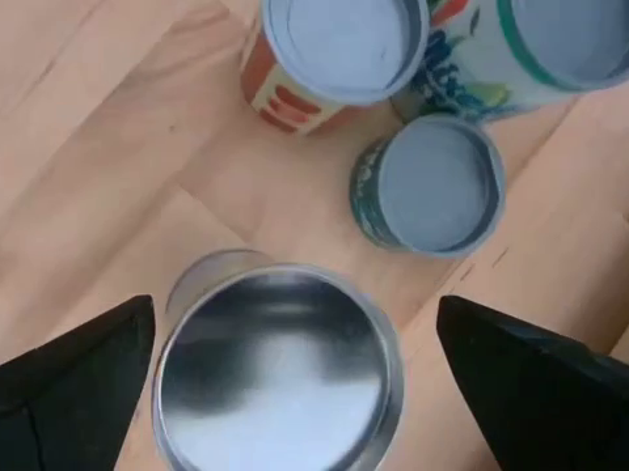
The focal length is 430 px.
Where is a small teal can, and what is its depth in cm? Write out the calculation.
Location: (427, 175)
Edges: (350, 186), (503, 186)
Span in the image = 503 - 350 = 153 px
Real span ≈ 7.0 cm
Distance from the camera = focal length · real span / span in the image = 430 · 7.0 / 153 = 19.7 cm
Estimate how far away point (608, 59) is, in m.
0.149
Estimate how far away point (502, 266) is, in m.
0.231
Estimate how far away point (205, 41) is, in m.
0.196
